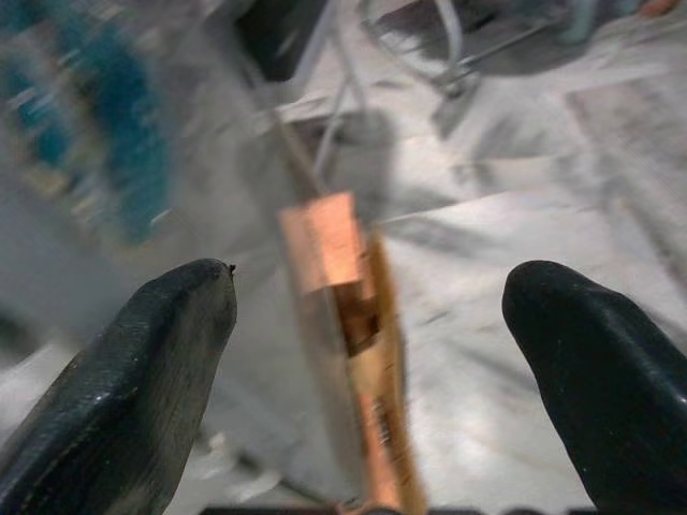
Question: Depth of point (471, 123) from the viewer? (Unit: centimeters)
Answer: 118.5 centimeters

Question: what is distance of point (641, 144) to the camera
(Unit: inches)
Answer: 41.6 inches

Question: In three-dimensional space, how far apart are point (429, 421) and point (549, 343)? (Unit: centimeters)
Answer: 75.2 centimeters

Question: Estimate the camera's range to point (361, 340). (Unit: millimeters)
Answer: 869 millimeters

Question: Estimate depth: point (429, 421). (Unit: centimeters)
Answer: 77.6 centimeters

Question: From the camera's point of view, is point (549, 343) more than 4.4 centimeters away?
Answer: yes

